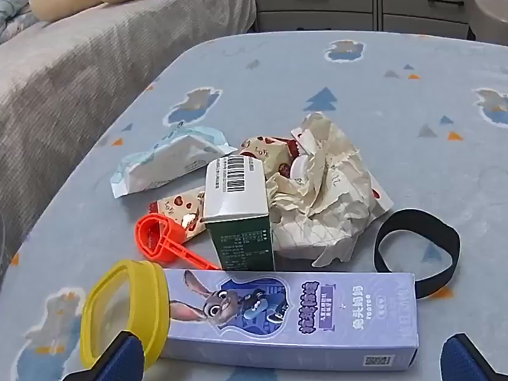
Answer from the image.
width of the purple carton in scene	0.050 meters.
the green-and-white box - width	0.029 meters.
nearest to cam (the grey stool at (x=496, y=19)|the green-and-white box)	The green-and-white box.
estimated depth of the purple carton	0.179 meters.
